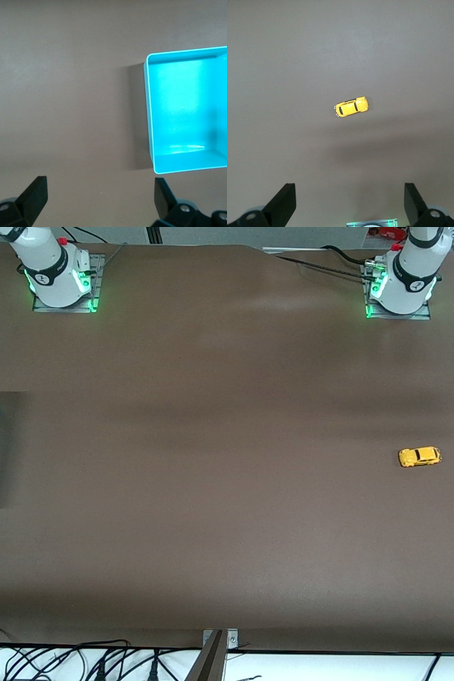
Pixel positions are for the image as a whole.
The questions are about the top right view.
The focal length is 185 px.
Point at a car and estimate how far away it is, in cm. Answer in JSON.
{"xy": [350, 107], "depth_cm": 58.0}
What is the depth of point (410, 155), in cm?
63.9
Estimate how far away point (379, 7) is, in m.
0.546
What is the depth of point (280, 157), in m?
0.656
